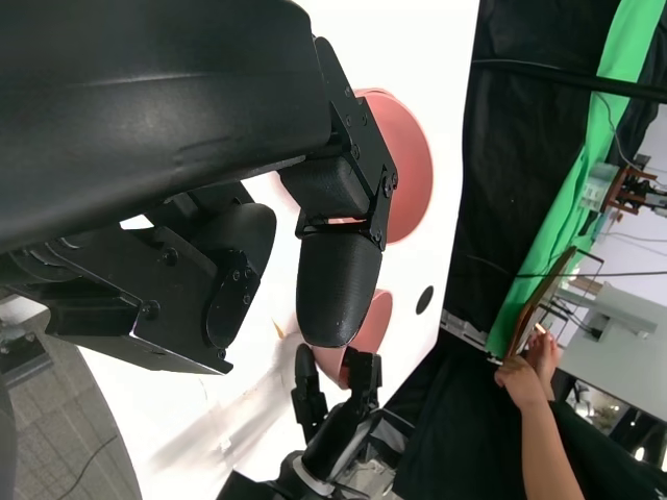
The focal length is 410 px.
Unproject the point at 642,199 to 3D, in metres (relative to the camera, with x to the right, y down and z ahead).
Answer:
(0.849, -0.142, 1.145)

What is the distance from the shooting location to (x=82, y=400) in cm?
108.3

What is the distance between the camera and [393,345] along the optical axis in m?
0.714

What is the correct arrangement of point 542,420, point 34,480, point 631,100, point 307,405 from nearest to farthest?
point 307,405, point 542,420, point 631,100, point 34,480

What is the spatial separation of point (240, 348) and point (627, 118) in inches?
42.47

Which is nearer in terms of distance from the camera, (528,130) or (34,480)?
(528,130)

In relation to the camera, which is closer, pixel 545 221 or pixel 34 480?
pixel 545 221

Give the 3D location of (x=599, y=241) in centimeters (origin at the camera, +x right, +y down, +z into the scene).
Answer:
(114.4, -3.9, 180.0)

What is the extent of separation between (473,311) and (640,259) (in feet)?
3.622

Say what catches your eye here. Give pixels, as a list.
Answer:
- nested bowls (404, 167)

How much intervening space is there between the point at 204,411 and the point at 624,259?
198.1 centimetres

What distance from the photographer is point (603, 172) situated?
3.173ft

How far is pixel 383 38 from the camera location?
0.382m

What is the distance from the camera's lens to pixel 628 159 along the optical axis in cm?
111.5

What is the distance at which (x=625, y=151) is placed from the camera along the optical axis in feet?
3.522

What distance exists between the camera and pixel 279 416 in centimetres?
50.8

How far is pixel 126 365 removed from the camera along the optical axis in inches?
11.82

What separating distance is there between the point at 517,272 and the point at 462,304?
0.212m
